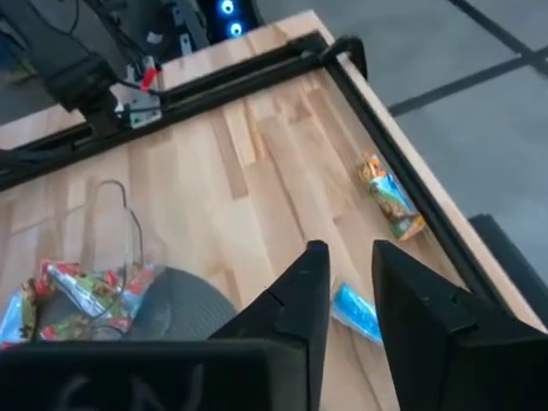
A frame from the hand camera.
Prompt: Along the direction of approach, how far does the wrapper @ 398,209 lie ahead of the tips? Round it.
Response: About 31 cm

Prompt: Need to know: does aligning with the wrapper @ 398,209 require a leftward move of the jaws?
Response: Nope

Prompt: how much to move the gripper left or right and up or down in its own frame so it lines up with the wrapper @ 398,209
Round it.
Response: Right by 8 cm, down by 11 cm

